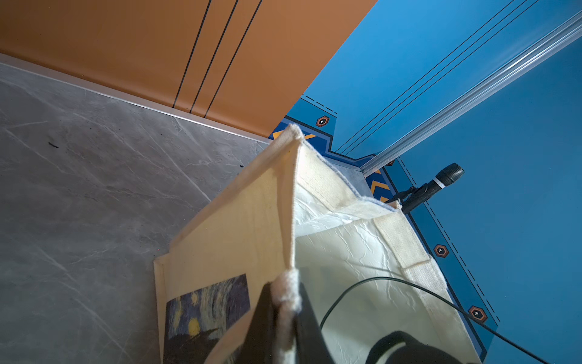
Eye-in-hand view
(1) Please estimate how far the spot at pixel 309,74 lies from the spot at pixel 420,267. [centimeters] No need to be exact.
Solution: 44 centimeters.
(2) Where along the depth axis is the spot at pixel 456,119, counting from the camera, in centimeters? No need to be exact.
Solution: 86 centimeters.
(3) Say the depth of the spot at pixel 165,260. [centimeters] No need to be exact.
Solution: 29 centimeters.
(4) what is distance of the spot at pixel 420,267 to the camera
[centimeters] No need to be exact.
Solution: 23 centimeters.
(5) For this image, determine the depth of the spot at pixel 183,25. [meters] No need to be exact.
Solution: 0.35 meters.
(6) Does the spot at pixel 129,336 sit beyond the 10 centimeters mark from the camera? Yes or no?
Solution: Yes.
